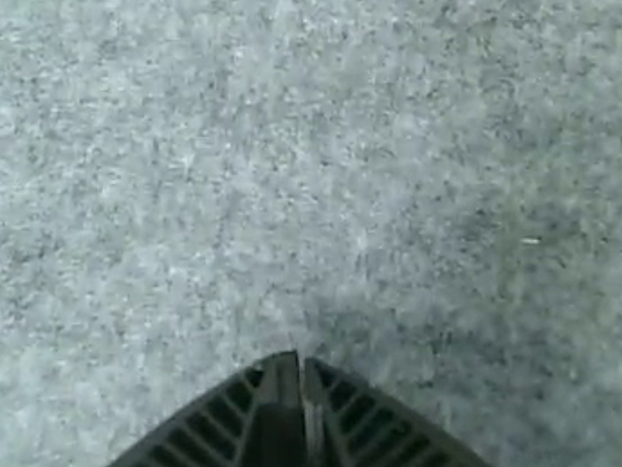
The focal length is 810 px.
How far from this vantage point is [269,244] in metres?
0.169

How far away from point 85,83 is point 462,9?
0.086 metres

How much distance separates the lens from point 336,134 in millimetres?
176

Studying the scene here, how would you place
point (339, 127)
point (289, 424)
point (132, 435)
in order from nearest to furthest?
point (289, 424) → point (132, 435) → point (339, 127)

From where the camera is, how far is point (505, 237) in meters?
0.169

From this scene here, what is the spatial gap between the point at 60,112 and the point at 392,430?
0.109 meters

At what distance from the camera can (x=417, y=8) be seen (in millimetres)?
187

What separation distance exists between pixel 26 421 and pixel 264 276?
2.07 inches

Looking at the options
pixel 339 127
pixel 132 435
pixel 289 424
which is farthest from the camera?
pixel 339 127

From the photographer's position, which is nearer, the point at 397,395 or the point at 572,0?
the point at 397,395

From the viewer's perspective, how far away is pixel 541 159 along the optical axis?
0.572 ft

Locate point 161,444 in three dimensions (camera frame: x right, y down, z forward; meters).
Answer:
(-0.019, 0.027, 0.105)

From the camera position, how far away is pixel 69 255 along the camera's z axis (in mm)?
168

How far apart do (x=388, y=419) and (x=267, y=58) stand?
9.8 cm

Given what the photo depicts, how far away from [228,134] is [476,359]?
0.232 ft

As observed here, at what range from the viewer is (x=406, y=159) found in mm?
175

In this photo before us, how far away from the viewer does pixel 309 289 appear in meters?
0.166

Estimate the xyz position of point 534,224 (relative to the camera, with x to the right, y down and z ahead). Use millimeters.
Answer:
(47, -2, 170)

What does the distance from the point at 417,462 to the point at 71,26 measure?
131 millimetres

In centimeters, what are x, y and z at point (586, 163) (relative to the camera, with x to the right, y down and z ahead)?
(6.0, -1.5, 17.4)

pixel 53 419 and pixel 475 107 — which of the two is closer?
pixel 53 419

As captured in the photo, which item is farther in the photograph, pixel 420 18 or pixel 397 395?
pixel 420 18

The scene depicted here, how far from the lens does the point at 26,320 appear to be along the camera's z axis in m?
0.164
